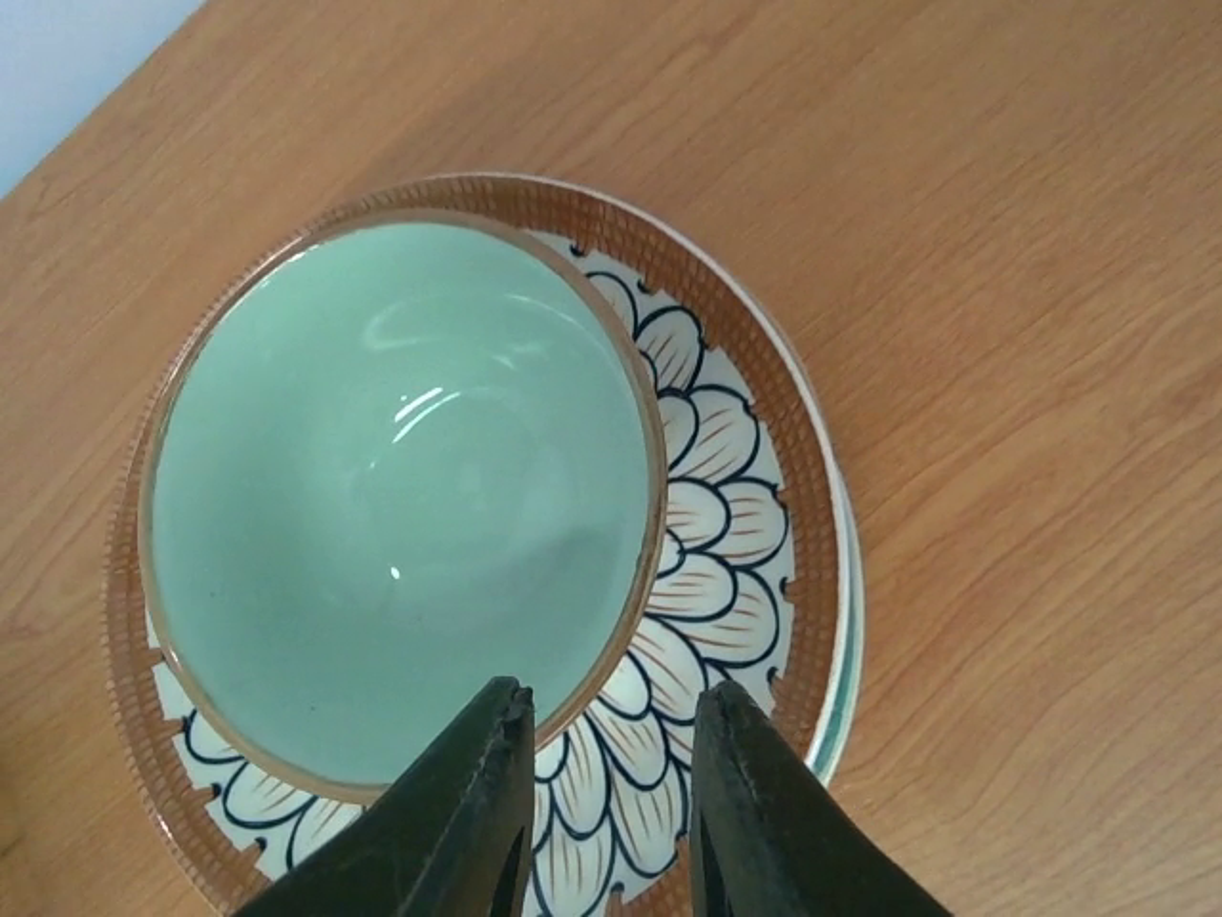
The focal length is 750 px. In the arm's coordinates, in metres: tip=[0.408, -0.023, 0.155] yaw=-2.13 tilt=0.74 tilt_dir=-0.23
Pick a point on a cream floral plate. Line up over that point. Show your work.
Cream floral plate: pixel (613, 788)
Where the gripper would land: (728, 663)
Offset right in the image ≈ -0.031 m
Offset up in the image ≈ -0.031 m
Image right, in the arm's axes = (cos(yaw), sin(yaw)) = (cos(-2.13), sin(-2.13)) = (-0.531, -0.848)
Image up, in the arm's axes = (-sin(yaw), cos(yaw)) = (0.848, -0.531)
Move = offset right · image right + offset up · image up = -0.031 · (-0.531, -0.848) + (-0.031) · (0.848, -0.531) = (-0.010, 0.043) m
Goal = tip + move = (0.408, -0.023) + (-0.010, 0.043) = (0.398, 0.020) m
Length of the move = √((-0.010)² + 0.043²) = 0.044 m
Lined up before the move (within 0.02 m)? 0.044 ≥ 0.02, so no
